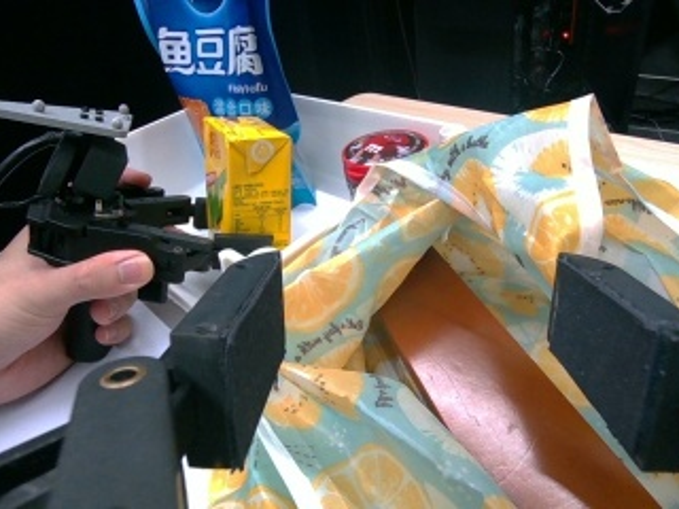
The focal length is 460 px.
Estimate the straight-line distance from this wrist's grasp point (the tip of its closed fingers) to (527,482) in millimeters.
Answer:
95

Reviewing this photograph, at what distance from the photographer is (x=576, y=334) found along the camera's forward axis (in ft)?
0.289

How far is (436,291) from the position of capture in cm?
23.2

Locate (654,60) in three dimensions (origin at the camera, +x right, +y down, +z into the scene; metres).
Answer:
(1.278, -0.789, 1.758)

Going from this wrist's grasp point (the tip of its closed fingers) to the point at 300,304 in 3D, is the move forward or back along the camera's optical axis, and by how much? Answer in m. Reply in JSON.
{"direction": "forward", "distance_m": 0.088}

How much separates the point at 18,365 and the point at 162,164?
0.240 meters

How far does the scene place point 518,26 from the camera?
1509mm

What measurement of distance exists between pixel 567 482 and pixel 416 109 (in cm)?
54.3

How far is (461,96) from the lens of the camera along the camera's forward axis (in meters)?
1.579

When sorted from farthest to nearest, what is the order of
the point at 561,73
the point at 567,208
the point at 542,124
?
the point at 561,73 > the point at 542,124 > the point at 567,208

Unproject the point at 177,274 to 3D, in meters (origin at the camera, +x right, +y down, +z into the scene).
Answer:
(-0.097, 0.012, 0.288)

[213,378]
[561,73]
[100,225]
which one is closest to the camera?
[213,378]

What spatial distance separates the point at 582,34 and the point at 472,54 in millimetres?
609

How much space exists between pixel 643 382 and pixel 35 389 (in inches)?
13.75

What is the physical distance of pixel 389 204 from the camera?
24.5cm

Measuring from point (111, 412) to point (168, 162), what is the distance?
17.99 inches

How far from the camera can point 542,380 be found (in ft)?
0.594

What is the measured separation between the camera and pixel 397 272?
0.215m

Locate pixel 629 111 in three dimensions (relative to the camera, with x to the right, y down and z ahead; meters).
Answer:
(0.955, -0.473, 1.439)

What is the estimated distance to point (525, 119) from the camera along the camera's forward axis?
0.568ft

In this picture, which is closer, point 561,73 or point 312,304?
point 312,304

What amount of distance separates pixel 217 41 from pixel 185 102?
73mm

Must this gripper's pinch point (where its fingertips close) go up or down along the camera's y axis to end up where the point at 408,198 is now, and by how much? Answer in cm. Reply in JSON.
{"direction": "up", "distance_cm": 3.6}

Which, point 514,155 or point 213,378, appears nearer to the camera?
point 213,378

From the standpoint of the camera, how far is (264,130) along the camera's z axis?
12.19 inches

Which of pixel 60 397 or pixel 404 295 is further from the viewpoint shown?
pixel 60 397

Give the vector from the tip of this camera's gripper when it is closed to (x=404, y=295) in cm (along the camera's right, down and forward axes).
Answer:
(1.5, 1.5, 12.4)
